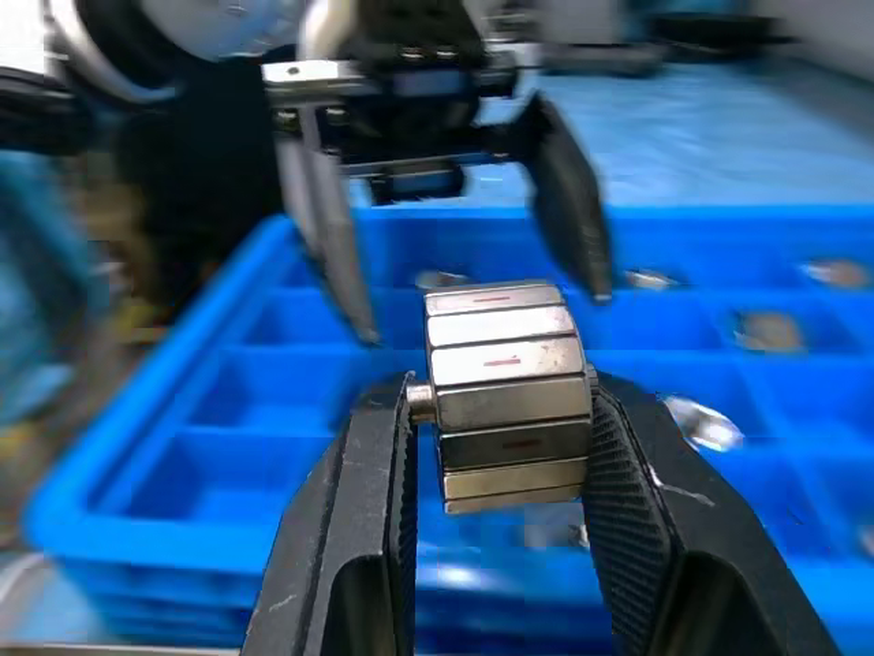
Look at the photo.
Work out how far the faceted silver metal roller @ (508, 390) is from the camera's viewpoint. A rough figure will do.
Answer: Around 0.08 m.
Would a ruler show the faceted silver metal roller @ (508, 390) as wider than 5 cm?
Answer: No
